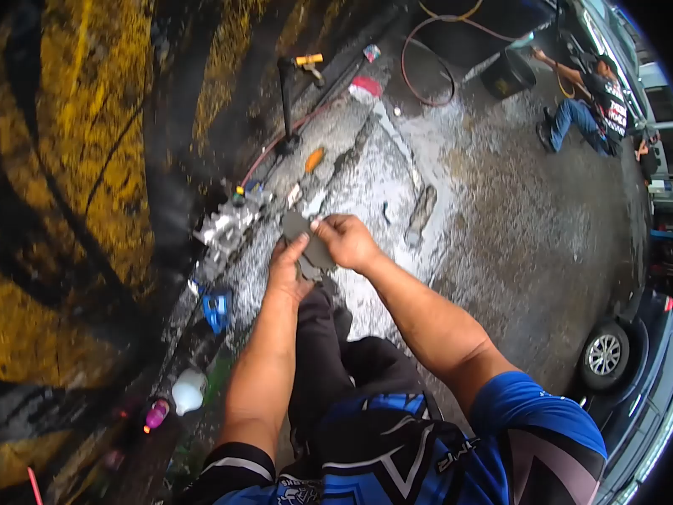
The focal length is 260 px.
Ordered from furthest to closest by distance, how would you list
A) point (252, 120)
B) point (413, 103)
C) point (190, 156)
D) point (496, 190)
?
point (496, 190)
point (413, 103)
point (252, 120)
point (190, 156)

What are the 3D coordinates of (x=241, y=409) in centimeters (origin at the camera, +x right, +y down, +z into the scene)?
(-13.0, 21.9, 29.6)

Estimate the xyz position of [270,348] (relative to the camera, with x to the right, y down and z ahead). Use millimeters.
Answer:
(-99, 148, 369)

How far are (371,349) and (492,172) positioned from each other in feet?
4.304

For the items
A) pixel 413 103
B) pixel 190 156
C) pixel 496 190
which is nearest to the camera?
pixel 190 156

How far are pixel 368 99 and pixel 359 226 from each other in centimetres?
109.3

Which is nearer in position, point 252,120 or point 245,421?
point 245,421

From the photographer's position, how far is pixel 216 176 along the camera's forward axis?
0.763 m

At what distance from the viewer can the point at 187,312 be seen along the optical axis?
1020mm

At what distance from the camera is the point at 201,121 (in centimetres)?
45.2

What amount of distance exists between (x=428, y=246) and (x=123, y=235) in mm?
1248

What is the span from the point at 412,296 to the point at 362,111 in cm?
112.8

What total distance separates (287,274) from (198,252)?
78.0 centimetres

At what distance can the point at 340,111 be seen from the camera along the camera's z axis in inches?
45.18

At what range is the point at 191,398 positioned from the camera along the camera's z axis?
2.802ft

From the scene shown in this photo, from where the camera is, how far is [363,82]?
1158mm

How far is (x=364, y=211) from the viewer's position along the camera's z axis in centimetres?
118.8

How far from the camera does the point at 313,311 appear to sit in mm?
844

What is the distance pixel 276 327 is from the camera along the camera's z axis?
0.396 metres

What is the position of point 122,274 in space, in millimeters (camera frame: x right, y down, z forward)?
(-469, 43, 424)

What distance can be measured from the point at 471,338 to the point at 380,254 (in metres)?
0.182

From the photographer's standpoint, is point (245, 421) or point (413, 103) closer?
point (245, 421)
